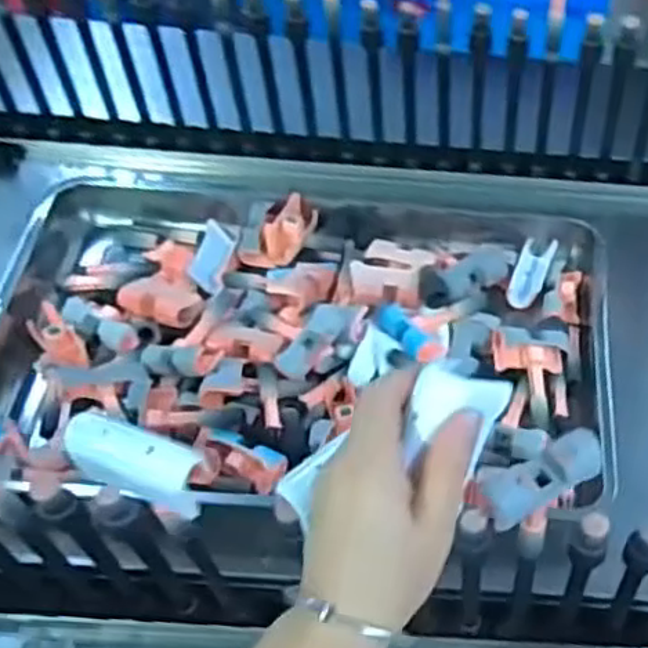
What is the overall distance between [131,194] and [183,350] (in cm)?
28.0

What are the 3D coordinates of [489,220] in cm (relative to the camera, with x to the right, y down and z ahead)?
(19.8, -12.0, 100.0)

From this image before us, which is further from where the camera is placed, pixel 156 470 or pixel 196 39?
pixel 196 39

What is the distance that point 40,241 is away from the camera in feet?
3.126

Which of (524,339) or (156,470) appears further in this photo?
(524,339)

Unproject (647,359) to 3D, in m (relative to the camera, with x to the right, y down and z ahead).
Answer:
(0.439, 0.042, 1.083)

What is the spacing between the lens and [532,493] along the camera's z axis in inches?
17.15

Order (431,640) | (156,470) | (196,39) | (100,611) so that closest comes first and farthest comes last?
(156,470), (431,640), (100,611), (196,39)

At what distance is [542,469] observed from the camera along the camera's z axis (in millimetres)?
457

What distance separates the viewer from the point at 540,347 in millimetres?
778

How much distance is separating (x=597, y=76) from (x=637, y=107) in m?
0.057

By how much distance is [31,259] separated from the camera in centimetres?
93.5

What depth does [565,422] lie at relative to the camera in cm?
77.0

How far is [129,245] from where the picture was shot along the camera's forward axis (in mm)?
998

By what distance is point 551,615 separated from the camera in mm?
601

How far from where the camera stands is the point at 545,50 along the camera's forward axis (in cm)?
91.8

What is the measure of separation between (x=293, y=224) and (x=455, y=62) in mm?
245

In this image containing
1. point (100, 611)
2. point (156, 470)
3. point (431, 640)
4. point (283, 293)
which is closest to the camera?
point (156, 470)

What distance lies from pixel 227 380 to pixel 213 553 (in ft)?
0.763

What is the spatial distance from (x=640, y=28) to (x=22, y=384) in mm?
706

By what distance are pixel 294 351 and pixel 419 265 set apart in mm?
168

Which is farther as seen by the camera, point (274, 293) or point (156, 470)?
point (274, 293)

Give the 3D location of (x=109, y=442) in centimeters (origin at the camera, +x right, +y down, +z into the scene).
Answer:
(-11.3, 6.8, 48.3)
